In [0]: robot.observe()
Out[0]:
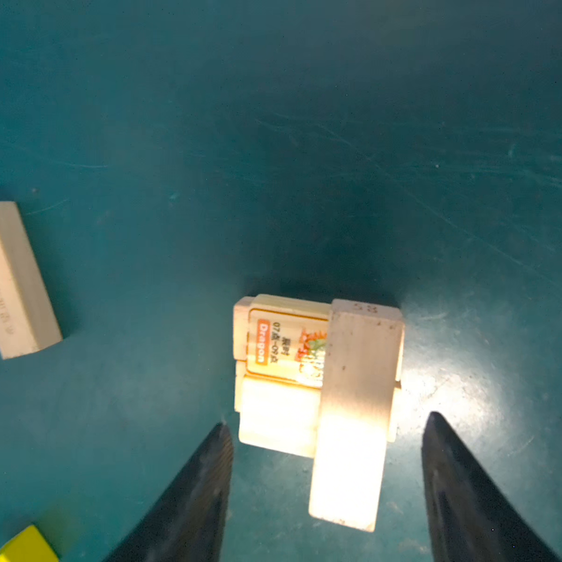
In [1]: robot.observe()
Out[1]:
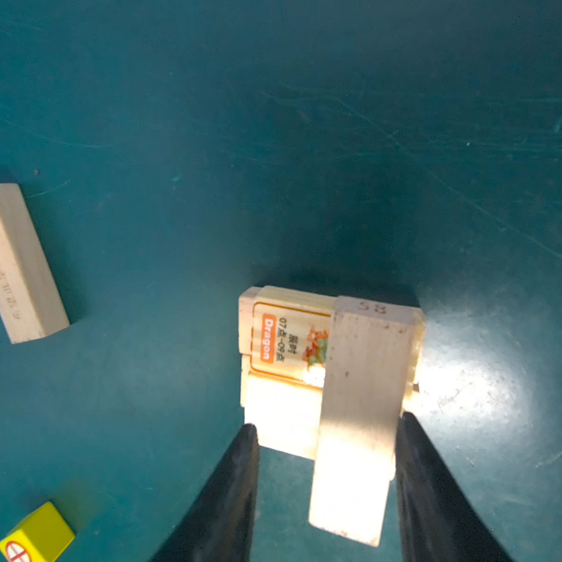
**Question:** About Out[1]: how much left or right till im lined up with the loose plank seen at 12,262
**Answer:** Left: 148 millimetres.

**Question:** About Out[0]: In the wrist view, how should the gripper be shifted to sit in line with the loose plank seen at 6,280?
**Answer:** Left: 155 millimetres, then up: 5 millimetres.

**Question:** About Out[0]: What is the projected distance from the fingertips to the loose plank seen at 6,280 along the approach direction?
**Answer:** About 79 millimetres.

